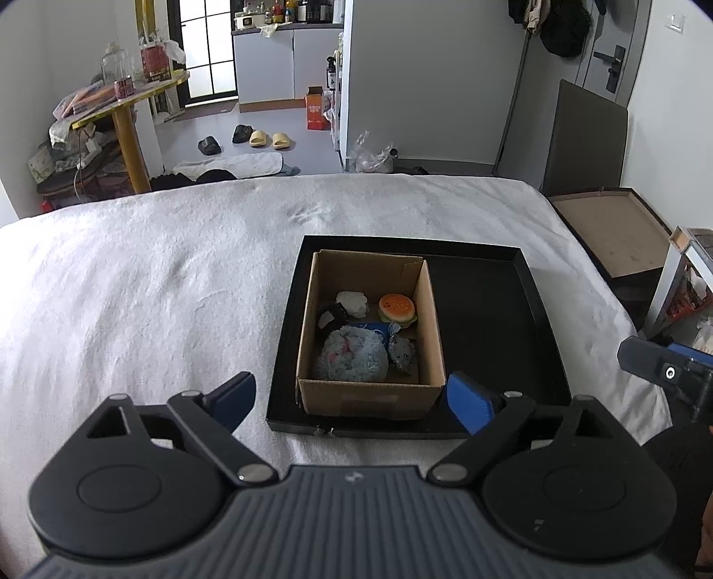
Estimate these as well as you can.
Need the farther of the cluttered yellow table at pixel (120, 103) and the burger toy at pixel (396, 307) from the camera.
cluttered yellow table
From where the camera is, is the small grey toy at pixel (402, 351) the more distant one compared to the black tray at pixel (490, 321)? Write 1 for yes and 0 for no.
0
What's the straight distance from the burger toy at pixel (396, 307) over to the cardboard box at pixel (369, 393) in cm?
15
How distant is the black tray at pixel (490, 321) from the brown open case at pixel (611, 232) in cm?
54
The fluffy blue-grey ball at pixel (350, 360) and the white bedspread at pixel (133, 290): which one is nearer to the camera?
fluffy blue-grey ball
